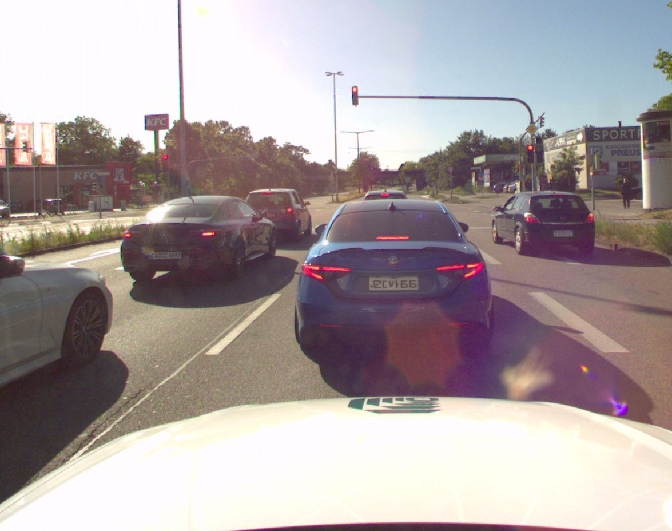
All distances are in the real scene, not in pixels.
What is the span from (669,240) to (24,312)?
10650mm

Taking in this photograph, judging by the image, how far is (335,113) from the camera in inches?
2369

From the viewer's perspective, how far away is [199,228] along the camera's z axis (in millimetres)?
9068

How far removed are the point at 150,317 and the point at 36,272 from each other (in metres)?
2.53

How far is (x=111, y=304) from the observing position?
5.72 m

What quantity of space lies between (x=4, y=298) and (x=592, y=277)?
823 centimetres

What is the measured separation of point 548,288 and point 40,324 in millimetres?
6621

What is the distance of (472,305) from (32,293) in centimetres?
345

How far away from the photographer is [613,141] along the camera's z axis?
169 ft

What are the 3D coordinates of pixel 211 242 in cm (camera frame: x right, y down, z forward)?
(-193, -40, 908)

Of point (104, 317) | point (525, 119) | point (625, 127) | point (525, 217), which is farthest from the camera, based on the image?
point (625, 127)

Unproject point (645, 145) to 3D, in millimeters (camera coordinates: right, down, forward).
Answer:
(12666, -4746, 21037)

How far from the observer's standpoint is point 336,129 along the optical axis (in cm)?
6041

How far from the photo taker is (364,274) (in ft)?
14.9

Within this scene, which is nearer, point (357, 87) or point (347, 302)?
point (347, 302)

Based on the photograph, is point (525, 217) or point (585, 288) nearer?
point (585, 288)

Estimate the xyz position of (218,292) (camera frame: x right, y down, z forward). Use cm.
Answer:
(-171, 35, 865)

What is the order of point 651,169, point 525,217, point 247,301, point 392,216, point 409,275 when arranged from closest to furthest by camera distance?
point 409,275, point 392,216, point 247,301, point 525,217, point 651,169

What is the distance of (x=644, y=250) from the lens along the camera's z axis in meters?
11.5

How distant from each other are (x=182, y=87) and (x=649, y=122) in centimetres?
2058

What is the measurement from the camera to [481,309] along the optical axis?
4699mm

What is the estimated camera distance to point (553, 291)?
7.88 meters

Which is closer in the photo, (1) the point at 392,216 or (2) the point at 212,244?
(1) the point at 392,216
